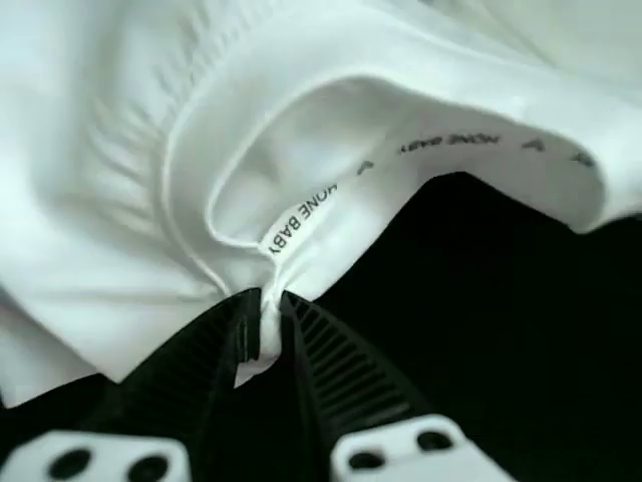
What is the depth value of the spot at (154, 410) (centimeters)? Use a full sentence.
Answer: The estimated depth of the spot at (154, 410) from the camera is 9.4 centimetres.
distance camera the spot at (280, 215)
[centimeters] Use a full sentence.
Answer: Along the camera's viewing axis, the spot at (280, 215) is 15.0 centimetres out.
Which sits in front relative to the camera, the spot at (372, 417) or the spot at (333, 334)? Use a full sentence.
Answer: Of the spot at (372, 417) and the spot at (333, 334), the one in front from the camera's view is the spot at (372, 417).
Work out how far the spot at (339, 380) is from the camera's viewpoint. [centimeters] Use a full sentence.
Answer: The spot at (339, 380) has a depth from the camera of 10.5 centimetres.
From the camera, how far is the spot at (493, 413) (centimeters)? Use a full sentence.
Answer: The photo places the spot at (493, 413) at a depth of 15.9 centimetres.
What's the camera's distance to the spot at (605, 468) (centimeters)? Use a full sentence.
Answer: Relative to the camera, the spot at (605, 468) sits at a depth of 15.2 centimetres.
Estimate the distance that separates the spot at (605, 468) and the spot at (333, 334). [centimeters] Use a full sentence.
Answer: Taking depth into account, the spot at (605, 468) and the spot at (333, 334) are 11.2 centimetres apart.
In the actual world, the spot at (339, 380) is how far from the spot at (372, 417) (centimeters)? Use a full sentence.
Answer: Taking depth into account, the spot at (339, 380) and the spot at (372, 417) are 1.3 centimetres apart.
